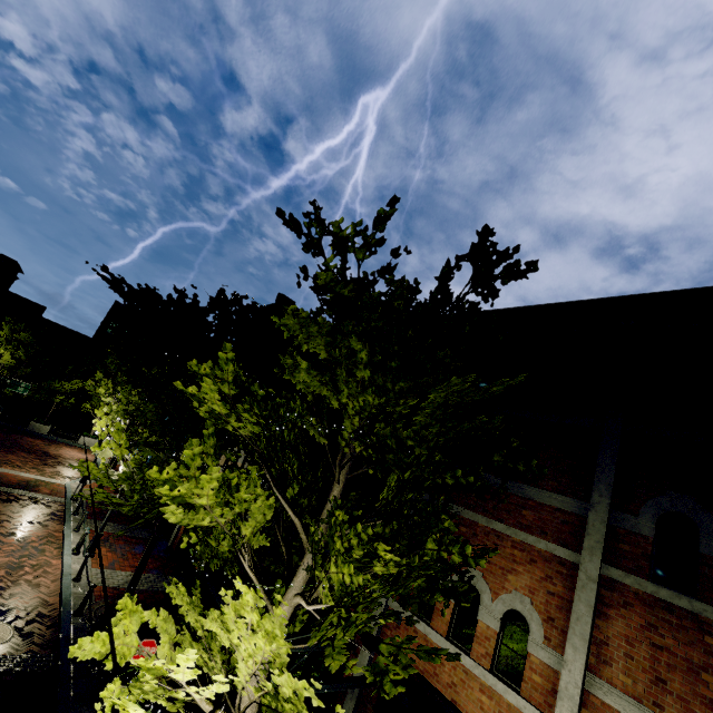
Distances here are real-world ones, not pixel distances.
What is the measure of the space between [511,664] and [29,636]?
1170 centimetres

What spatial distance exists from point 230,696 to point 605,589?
9949 mm

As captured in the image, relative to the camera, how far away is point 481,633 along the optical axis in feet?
22.6

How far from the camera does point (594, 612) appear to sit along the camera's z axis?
5.82 metres

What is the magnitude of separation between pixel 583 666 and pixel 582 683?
221 mm

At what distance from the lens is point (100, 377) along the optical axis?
101 feet

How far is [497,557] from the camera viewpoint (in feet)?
23.9

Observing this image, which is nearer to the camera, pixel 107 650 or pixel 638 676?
pixel 107 650

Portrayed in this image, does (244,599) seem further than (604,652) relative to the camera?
No

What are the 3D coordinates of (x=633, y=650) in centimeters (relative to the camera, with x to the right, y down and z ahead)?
(419, 444, 539)

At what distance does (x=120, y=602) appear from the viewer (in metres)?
4.83

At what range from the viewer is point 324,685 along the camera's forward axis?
6656 mm

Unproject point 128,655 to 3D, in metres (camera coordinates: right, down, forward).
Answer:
(-2.91, 3.82, 4.55)

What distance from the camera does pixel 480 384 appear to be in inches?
379

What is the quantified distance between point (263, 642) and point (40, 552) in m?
14.0

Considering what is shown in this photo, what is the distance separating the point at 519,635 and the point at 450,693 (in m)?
1.77

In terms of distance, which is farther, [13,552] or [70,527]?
[70,527]

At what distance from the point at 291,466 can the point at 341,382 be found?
57.5 inches

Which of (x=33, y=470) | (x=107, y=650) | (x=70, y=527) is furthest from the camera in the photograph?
(x=33, y=470)

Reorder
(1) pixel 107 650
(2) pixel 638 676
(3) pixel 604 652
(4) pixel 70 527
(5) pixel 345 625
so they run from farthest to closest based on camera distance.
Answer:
(4) pixel 70 527 > (3) pixel 604 652 > (2) pixel 638 676 > (1) pixel 107 650 > (5) pixel 345 625

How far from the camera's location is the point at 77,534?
15.1 meters

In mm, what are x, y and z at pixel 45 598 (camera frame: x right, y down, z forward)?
(-9410, 7323, 10773)

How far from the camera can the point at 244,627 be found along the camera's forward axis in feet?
15.1
